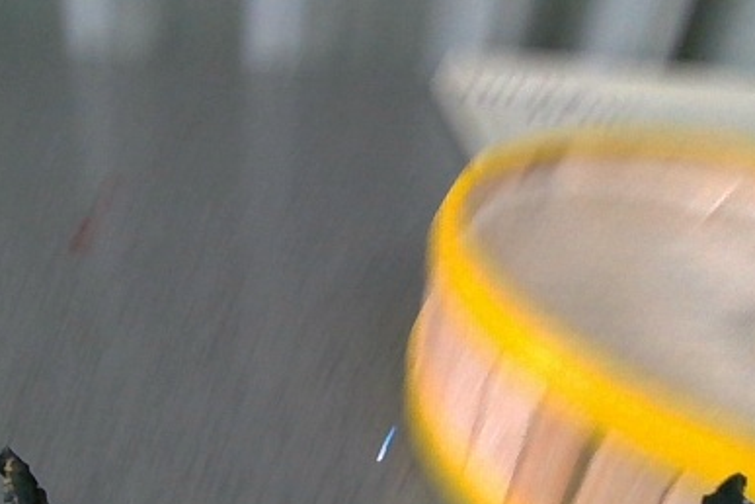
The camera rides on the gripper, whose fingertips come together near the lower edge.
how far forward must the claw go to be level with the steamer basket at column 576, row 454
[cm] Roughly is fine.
7 cm

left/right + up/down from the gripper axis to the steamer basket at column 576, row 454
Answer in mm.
58 mm to the right, then 50 mm down

